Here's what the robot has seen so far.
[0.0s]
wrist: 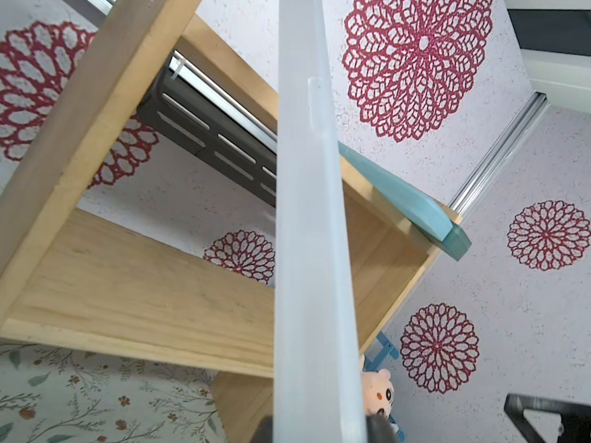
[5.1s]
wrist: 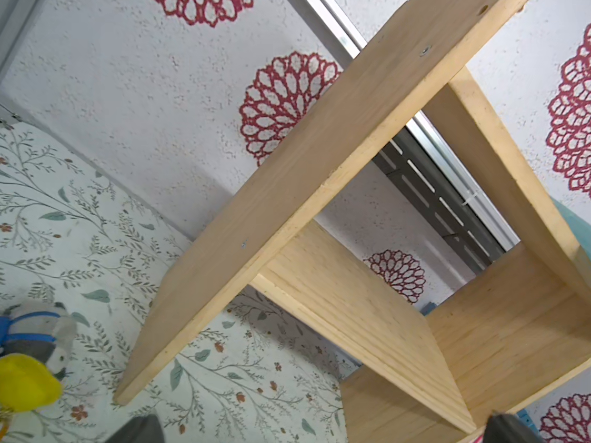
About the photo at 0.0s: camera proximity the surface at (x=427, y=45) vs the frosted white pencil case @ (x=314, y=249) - the frosted white pencil case @ (x=314, y=249)
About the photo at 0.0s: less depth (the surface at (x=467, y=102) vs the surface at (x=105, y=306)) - the surface at (x=105, y=306)
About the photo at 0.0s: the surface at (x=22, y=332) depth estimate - 264 mm
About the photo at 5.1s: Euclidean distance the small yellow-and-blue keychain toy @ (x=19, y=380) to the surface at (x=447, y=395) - 458 mm
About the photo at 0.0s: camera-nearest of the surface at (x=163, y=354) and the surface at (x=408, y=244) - the surface at (x=163, y=354)
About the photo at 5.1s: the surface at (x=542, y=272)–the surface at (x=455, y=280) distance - 284 mm
